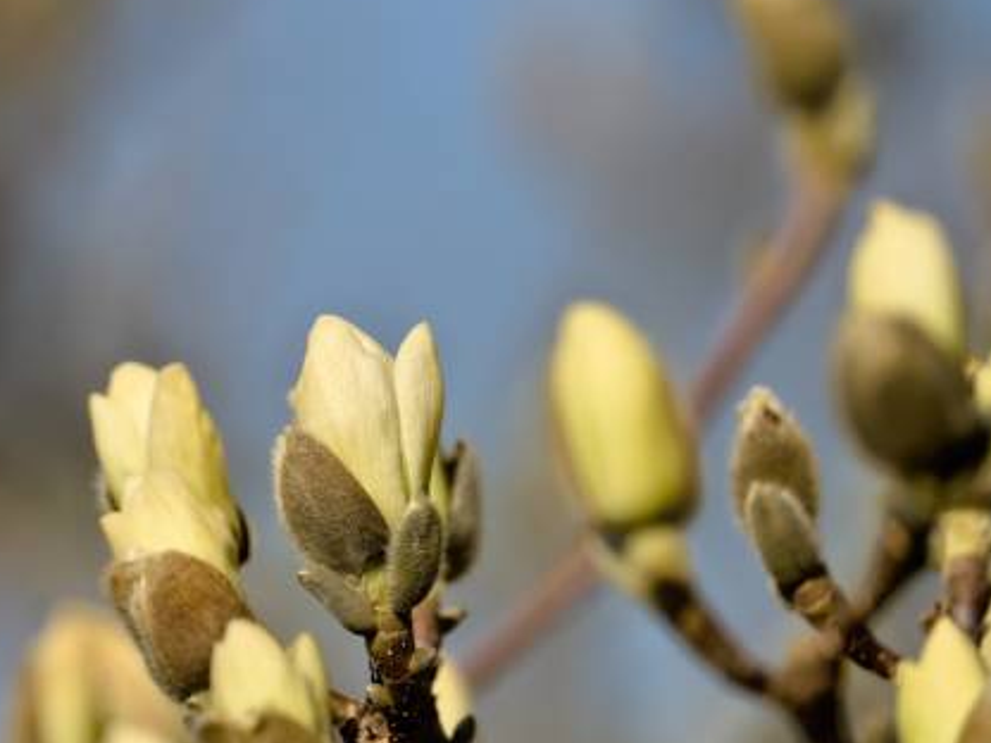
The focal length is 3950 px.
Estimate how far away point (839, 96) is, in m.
0.585
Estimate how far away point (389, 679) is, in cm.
40.5
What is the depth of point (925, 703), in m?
0.395
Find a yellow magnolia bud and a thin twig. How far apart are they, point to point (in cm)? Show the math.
Yellow magnolia bud: pixel (620, 420), depth ≈ 44.5 cm
Thin twig: pixel (706, 403), depth ≈ 55.4 cm
Gap in the image plane ≈ 1.8 cm
Depth gap = 55.4 − 44.5 = 10.9 cm
Total distance = √(gap in the image plane² + depth gap²) = √(1.8² + 10.9²) = 11.0 cm
